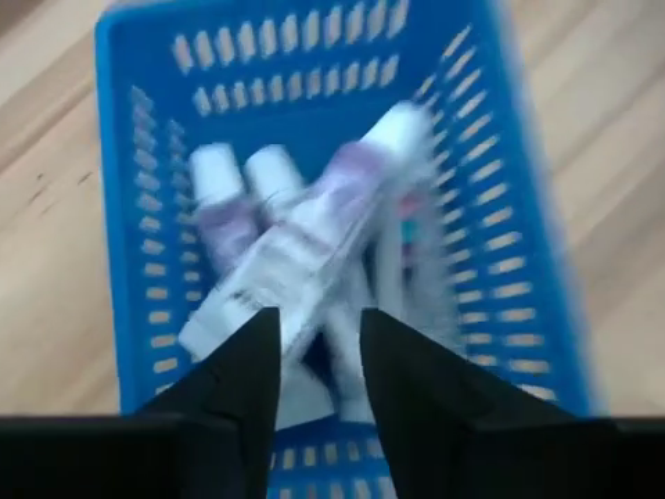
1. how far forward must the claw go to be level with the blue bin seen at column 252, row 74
76 mm
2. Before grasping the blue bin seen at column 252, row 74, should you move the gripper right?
no
